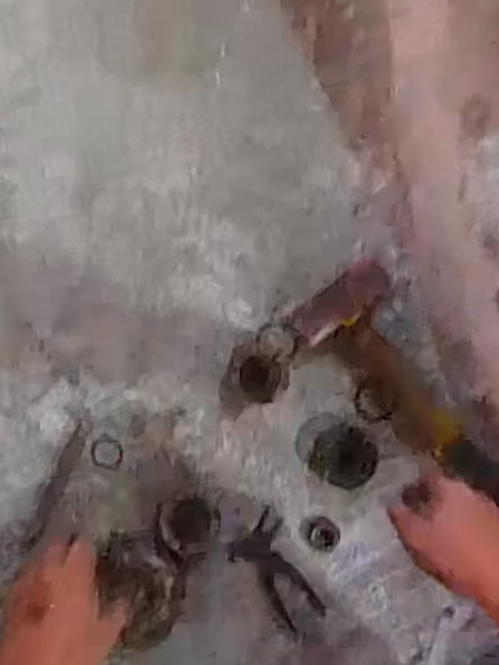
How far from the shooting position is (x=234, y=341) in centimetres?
83.9

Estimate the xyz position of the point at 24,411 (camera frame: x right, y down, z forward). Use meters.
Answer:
(-0.238, 0.083, 0.816)

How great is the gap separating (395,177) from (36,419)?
0.472m

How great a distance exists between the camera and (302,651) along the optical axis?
0.845 meters

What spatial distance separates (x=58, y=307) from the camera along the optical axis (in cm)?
82.4

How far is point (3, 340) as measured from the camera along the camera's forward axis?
2.677ft

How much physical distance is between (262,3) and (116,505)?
56.5 cm

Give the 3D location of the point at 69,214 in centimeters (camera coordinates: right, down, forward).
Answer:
(-19.5, -12.8, 82.6)

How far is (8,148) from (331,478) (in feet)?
1.641

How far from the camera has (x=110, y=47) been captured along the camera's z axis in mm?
818

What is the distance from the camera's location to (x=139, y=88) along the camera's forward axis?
2.707 feet

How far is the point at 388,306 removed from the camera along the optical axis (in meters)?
0.852

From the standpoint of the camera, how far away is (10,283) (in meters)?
0.817

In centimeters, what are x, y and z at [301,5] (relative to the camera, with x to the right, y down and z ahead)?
(5.9, -37.0, 85.7)

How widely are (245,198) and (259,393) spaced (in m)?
0.215

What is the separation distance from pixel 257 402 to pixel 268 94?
1.112ft

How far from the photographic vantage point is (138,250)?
32.97 inches

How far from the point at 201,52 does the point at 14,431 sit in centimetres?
45.5
